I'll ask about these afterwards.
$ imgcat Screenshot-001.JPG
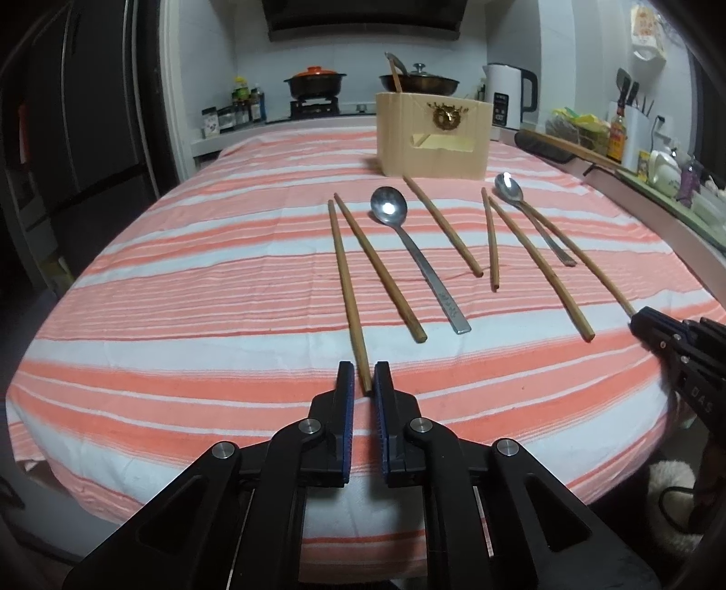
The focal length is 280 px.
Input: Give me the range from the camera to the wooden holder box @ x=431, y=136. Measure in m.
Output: around 0.322 meters
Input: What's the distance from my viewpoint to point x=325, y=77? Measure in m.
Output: around 0.802 meters
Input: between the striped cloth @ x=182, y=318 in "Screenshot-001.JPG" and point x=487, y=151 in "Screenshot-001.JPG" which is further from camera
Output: point x=487, y=151 in "Screenshot-001.JPG"
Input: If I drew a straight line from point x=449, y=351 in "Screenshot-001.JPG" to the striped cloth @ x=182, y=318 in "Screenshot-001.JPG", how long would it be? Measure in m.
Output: around 0.168 meters
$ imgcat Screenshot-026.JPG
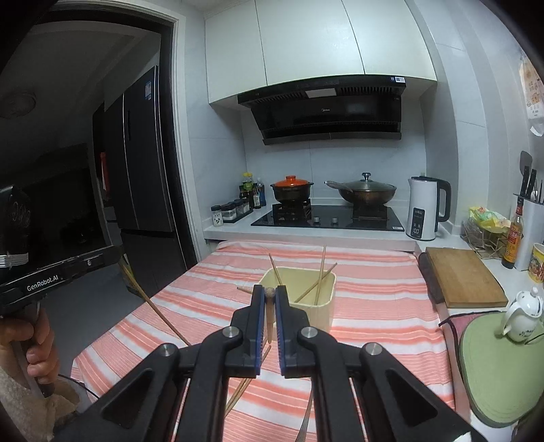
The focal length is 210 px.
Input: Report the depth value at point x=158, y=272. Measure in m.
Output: around 1.367 meters
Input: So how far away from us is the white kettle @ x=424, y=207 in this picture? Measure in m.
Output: around 0.630 meters
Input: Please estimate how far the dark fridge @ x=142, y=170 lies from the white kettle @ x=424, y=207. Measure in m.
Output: around 1.487 meters
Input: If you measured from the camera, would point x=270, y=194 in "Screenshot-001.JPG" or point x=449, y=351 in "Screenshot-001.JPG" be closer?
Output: point x=449, y=351 in "Screenshot-001.JPG"
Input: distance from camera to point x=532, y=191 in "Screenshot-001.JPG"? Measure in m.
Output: around 0.350 meters
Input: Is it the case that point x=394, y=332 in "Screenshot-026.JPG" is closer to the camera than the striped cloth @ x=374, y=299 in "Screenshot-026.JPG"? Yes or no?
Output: yes
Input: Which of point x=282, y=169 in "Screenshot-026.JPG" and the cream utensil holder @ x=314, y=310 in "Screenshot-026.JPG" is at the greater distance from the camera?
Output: point x=282, y=169 in "Screenshot-026.JPG"
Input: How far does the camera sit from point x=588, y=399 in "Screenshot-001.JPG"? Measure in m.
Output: around 0.100 meters
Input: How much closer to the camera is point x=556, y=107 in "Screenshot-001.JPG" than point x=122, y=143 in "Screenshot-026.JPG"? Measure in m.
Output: 0.415 meters
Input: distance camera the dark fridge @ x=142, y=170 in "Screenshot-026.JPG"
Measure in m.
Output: around 1.092 meters
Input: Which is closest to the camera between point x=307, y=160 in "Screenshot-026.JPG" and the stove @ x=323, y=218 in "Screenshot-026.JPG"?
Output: the stove @ x=323, y=218 in "Screenshot-026.JPG"
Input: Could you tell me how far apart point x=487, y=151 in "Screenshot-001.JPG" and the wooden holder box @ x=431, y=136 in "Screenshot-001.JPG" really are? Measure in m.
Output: around 0.093 meters
